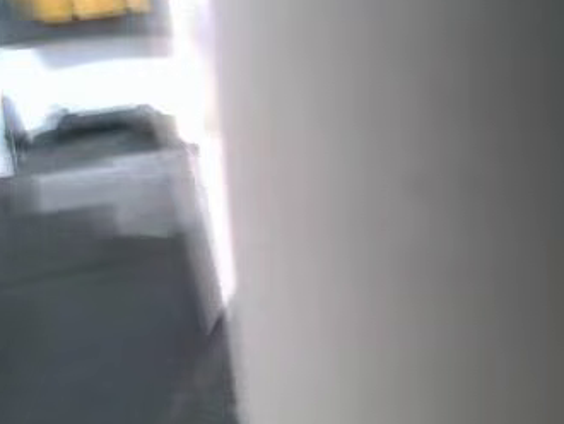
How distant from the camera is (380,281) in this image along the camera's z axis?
0.048m

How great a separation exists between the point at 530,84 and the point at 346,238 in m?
0.016

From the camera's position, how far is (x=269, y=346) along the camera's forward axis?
0.057 m

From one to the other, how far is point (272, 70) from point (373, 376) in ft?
0.076

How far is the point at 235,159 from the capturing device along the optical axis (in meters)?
0.053

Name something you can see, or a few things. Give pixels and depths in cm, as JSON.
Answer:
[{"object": "leg", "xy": [558, 212], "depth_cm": 4.1}]

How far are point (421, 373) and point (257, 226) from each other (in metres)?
0.016

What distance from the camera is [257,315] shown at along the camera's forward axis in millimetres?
57

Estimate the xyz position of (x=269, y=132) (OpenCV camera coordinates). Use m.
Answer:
(-0.001, -0.006, 0.049)

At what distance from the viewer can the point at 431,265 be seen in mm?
46

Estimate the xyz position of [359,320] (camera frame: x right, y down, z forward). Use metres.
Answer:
(0.006, 0.008, 0.050)

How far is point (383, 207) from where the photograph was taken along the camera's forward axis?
4.5cm

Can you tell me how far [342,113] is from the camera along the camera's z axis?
45mm

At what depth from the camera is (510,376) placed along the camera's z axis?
0.047 metres

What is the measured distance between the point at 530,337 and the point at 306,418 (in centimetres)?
2.1
